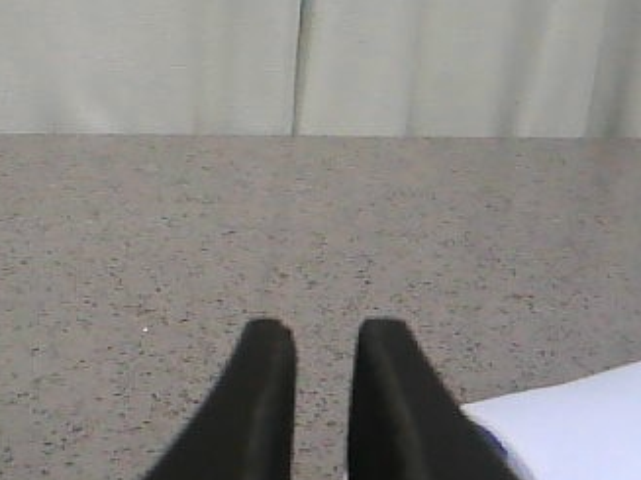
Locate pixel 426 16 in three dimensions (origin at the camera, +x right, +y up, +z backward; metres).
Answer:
(0.080, 0.167, -0.711)

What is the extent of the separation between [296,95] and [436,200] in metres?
0.138

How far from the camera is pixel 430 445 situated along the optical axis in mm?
87

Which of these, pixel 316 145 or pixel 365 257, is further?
pixel 316 145

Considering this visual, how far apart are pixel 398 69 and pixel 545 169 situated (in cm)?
12.7

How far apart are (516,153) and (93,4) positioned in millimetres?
322

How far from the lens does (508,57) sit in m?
0.747

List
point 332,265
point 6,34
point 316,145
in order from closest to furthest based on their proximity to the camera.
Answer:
point 332,265
point 6,34
point 316,145

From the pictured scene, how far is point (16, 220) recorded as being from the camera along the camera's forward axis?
0.500 meters

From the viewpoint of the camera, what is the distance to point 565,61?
29.38 inches

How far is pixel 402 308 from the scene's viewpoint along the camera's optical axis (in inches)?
18.62

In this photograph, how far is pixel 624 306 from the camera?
51.0cm

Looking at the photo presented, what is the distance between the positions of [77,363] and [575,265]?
0.937ft

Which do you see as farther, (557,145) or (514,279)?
(557,145)

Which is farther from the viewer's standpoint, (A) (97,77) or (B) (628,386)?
(A) (97,77)

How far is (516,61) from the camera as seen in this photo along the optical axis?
74.8cm

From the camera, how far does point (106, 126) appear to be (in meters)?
0.633

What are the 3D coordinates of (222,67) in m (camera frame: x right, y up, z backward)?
(-0.067, 0.118, -0.653)

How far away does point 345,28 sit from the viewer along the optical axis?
662 mm

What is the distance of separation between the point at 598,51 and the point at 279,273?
1.303 feet

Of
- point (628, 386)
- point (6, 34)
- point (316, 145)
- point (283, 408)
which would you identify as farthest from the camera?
point (316, 145)

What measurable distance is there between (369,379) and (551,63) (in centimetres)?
68.3

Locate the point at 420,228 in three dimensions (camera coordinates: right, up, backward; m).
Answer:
(0.058, 0.007, -0.565)
